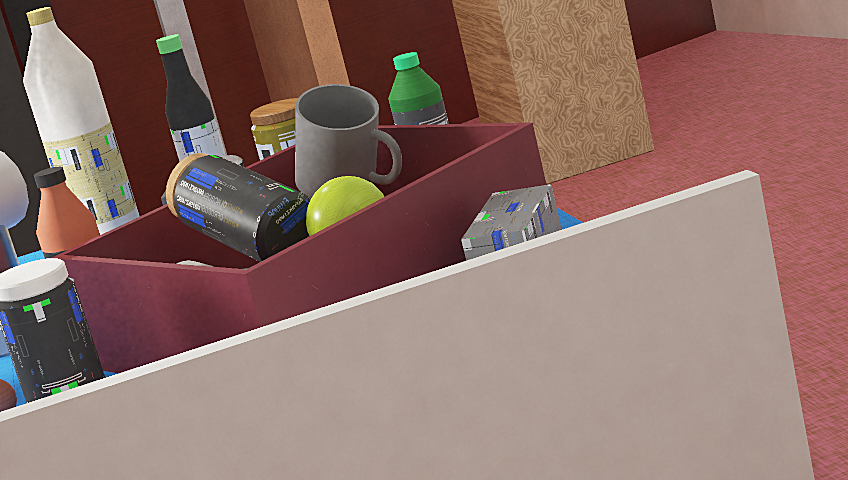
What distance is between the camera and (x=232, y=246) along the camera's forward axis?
59.99 inches

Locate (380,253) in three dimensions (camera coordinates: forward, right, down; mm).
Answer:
(1444, -40, 12)

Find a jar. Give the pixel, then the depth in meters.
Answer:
(46, 329), 1.368 meters

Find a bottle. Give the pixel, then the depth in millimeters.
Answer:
[76,123], 1930 millimeters

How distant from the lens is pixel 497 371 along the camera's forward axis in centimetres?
119.1

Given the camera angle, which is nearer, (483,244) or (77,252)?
(483,244)

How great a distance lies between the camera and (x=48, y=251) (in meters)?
1.58

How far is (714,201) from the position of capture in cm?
120.9

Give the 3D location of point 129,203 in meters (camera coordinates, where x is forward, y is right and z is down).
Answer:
(1.989, -0.375, -0.046)

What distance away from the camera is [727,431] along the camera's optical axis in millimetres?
1259

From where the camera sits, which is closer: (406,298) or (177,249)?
(406,298)

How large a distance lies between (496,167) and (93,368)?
1.447 ft

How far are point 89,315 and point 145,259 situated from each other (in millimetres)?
103

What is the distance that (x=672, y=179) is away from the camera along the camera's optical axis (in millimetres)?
3782

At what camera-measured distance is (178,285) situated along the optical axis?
1.41m

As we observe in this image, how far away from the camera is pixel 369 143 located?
5.404 ft

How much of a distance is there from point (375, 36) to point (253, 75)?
405 mm

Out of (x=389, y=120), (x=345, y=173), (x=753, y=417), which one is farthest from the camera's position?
(x=389, y=120)

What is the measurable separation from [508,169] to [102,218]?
2.070ft
